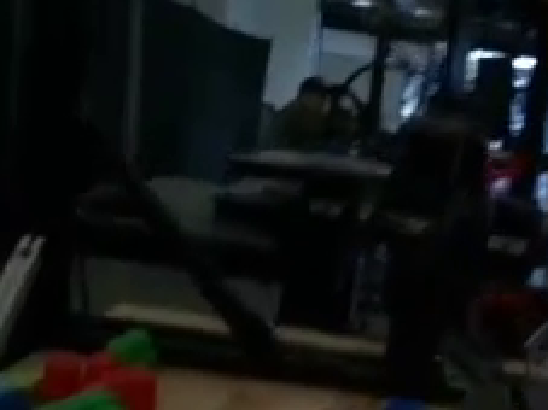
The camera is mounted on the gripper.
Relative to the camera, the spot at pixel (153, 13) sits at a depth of 554 cm.
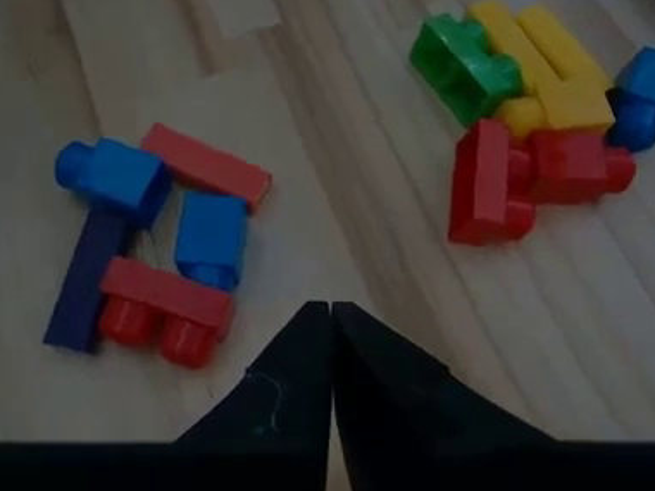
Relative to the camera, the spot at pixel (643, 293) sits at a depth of 33 cm.
